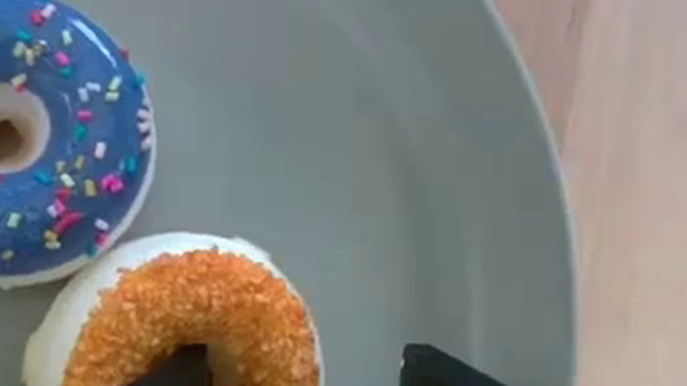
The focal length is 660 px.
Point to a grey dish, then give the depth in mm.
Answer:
(387,92), 138 mm

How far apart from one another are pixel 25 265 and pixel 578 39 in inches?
5.31

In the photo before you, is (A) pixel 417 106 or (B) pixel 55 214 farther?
(A) pixel 417 106

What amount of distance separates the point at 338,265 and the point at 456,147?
0.108ft

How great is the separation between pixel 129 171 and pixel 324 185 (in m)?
0.044

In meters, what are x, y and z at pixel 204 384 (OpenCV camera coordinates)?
(-0.020, 0.027, 0.090)

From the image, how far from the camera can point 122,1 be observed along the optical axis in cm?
12.2

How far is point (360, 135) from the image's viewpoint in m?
0.135

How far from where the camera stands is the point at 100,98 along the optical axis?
96 millimetres

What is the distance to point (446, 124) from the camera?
5.40 inches

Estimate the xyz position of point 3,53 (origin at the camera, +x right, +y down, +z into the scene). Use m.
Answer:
(-0.050, -0.021, 0.093)

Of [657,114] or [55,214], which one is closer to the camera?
[55,214]

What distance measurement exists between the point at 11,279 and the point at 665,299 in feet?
0.466

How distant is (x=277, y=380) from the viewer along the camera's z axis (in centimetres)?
9.7

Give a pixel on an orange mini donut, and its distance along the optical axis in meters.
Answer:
(242, 346), 0.096 meters

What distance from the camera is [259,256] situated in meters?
0.101

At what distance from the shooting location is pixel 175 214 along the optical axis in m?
0.117

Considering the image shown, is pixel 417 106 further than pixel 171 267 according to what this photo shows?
Yes

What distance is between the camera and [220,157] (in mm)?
123
